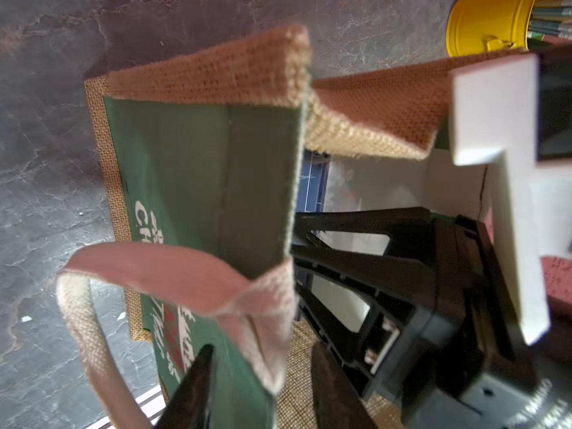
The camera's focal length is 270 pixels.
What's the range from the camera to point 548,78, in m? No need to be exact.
0.08 m
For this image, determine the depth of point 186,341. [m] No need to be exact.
0.15 m
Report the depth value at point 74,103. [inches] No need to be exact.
8 in
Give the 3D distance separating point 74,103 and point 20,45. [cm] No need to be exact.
5 cm
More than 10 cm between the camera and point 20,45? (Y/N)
Y
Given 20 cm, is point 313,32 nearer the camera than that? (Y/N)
N
